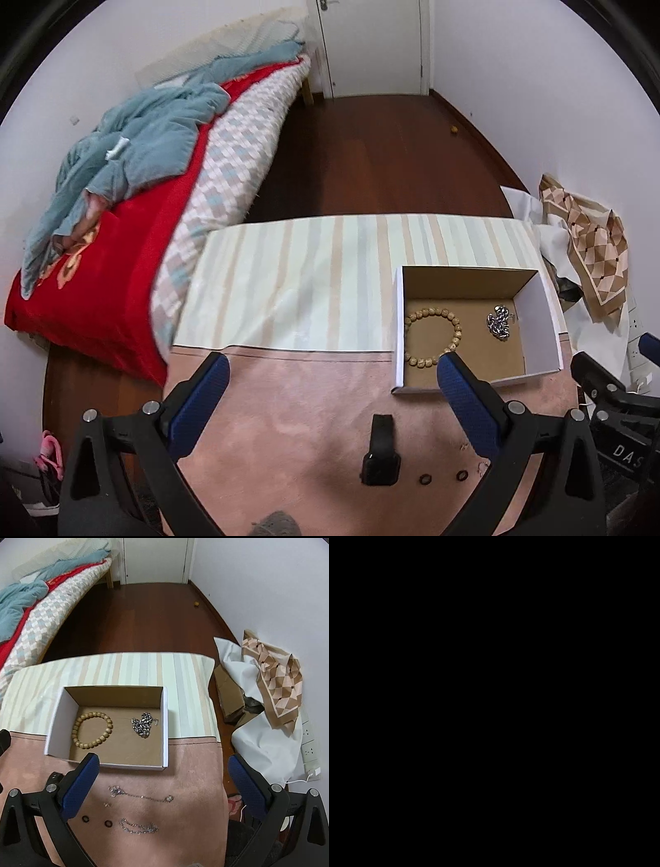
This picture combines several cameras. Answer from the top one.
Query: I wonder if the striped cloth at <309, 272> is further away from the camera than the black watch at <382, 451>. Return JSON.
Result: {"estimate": true}
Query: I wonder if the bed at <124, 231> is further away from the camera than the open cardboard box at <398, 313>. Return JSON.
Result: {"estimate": true}
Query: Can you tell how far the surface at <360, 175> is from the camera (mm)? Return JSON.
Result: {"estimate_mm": 1141}
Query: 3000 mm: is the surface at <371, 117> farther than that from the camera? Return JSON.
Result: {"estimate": false}
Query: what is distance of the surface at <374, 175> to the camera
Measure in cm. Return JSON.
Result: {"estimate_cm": 113.0}
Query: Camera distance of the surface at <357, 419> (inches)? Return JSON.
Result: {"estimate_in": 9.5}
